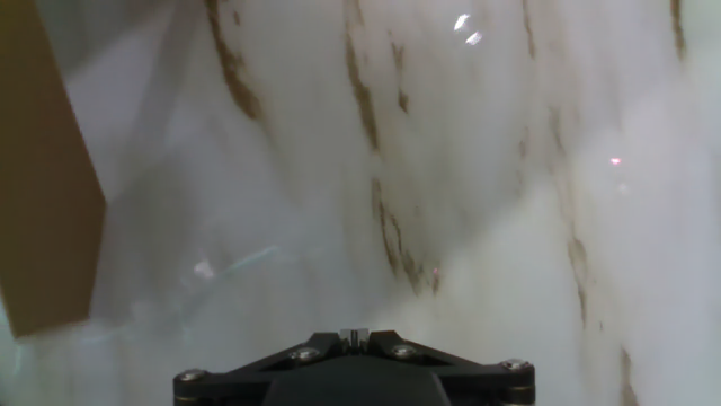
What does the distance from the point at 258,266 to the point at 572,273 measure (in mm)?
185

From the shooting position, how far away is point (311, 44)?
0.30 meters

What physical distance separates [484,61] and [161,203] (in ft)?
0.68

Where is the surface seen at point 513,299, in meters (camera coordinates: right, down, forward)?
(0.088, 0.059, 0.300)

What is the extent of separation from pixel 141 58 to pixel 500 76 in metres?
0.21

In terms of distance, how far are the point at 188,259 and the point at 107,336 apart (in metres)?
0.06

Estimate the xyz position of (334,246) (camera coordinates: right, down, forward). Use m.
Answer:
(-0.017, 0.028, 0.296)

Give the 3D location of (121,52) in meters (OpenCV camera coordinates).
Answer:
(-0.140, -0.084, 0.295)

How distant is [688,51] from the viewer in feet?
1.02

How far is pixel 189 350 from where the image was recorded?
0.29 metres

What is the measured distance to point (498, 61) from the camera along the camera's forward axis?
30.6 cm

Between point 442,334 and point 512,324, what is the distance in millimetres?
42

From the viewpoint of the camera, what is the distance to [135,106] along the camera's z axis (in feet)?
0.96

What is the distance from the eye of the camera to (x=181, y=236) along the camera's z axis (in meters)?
0.29

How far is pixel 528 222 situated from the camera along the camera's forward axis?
30.3 centimetres

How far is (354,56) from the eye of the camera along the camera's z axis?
0.990 feet

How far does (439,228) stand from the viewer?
11.81 inches

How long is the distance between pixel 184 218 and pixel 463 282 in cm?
16.6
